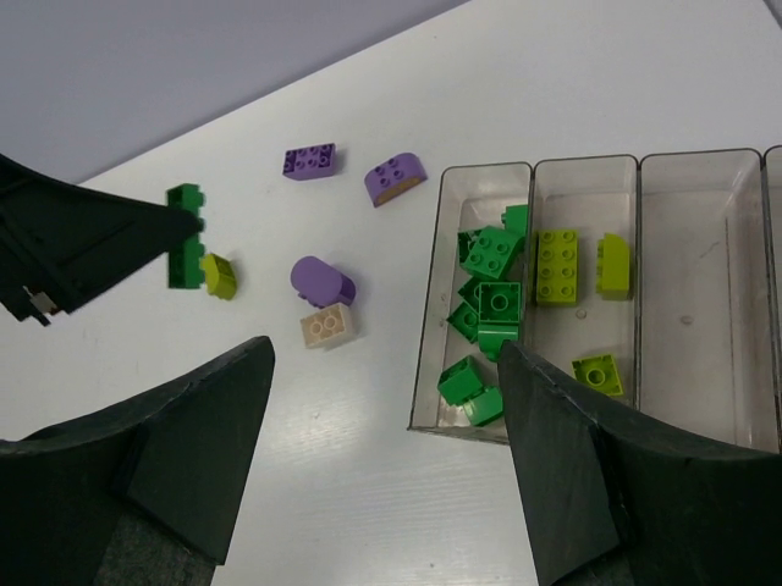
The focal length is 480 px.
- Suppose I rotate this shot 90° counterclockwise to make it portrait. Will the yellow-green brick at (219, 276) sit higher or lower in the frame than the curved purple brick at (396, 178)?
- Lower
- For someone looking through this camera's viewfinder, is the containers at (697, 305) on their right or left?
- Right
